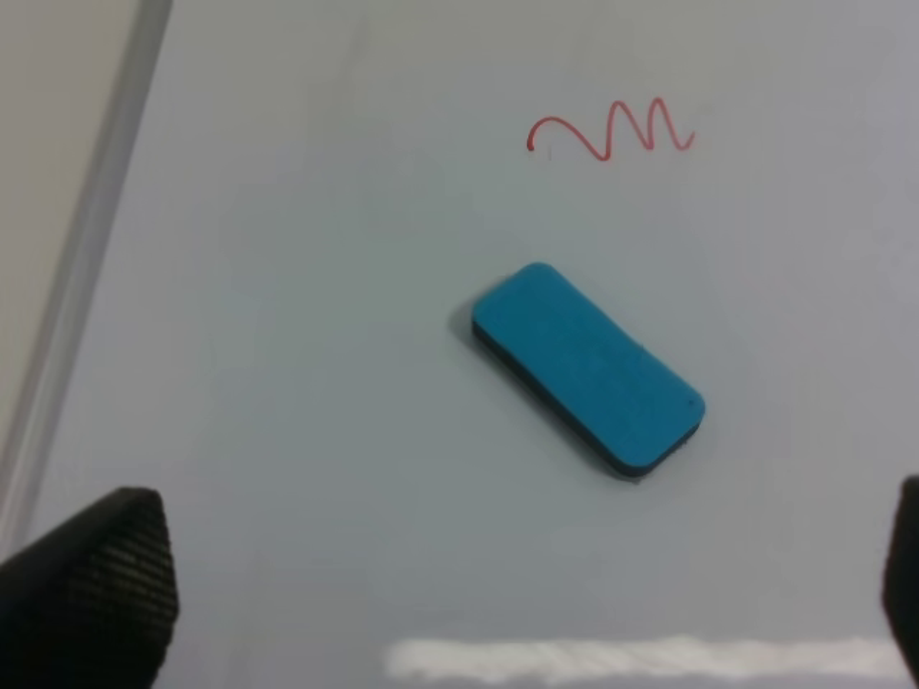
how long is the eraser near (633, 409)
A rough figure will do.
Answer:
Approximately 11 centimeters.
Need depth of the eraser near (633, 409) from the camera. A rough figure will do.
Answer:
Maybe 37 centimeters.
